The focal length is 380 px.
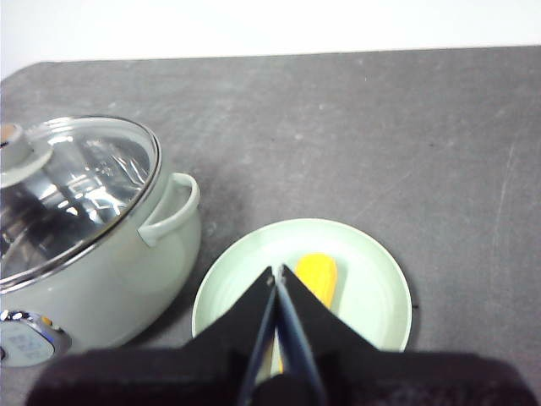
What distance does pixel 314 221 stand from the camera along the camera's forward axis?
1.372 feet

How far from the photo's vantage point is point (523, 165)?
0.454 m

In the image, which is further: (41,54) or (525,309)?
(41,54)

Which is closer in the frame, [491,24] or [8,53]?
[491,24]

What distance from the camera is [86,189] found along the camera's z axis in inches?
18.27

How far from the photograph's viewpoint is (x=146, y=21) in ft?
2.733

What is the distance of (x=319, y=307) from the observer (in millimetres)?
99

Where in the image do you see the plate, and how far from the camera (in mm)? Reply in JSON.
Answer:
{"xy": [372, 279], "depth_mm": 375}

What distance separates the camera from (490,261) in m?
0.374

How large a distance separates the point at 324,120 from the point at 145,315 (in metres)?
0.388

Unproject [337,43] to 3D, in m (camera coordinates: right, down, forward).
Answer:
(0.117, -0.308, 0.742)

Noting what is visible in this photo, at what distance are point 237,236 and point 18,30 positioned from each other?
0.928m

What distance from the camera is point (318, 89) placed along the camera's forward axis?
0.666m

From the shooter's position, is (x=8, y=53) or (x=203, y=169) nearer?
(x=203, y=169)

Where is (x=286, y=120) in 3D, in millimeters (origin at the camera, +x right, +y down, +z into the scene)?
(16, -132, 615)

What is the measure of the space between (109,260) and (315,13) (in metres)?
0.605

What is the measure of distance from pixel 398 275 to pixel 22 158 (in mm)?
349

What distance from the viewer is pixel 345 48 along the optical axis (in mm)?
745
